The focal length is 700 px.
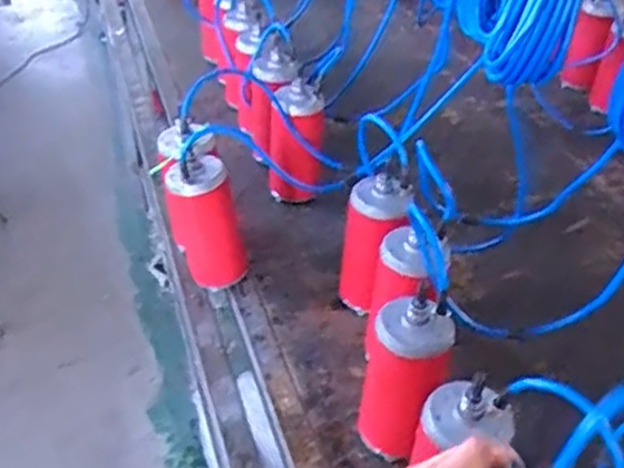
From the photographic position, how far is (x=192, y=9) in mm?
1442

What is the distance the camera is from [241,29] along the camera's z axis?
1.203 metres

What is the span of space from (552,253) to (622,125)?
0.439 meters

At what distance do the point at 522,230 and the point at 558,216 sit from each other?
0.080 metres

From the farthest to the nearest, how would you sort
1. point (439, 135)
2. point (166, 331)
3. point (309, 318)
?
1. point (166, 331)
2. point (439, 135)
3. point (309, 318)

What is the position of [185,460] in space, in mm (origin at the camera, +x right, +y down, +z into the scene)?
(-289, 519, 1606)

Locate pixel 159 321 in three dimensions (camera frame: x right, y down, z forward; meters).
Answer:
(-0.413, 0.237, 1.906)

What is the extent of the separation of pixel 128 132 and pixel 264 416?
61.76 inches

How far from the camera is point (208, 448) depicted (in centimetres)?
159.5

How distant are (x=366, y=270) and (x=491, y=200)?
0.476m

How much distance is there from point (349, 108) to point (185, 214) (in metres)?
0.384

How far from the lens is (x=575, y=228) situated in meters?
1.045

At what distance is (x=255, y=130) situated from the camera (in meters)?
1.163

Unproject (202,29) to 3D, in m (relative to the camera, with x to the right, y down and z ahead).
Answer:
(-0.217, -0.405, 1.392)

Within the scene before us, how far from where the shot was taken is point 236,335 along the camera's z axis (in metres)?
0.862

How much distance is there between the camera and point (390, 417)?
0.775 m

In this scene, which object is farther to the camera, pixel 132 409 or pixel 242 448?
pixel 132 409

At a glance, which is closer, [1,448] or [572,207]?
[572,207]

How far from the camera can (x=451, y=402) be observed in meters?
0.586

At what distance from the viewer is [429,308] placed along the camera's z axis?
0.657 meters

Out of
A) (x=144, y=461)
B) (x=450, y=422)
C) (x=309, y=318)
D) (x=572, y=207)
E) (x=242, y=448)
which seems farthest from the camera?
(x=144, y=461)

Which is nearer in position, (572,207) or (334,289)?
(334,289)

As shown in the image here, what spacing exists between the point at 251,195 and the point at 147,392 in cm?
83.8
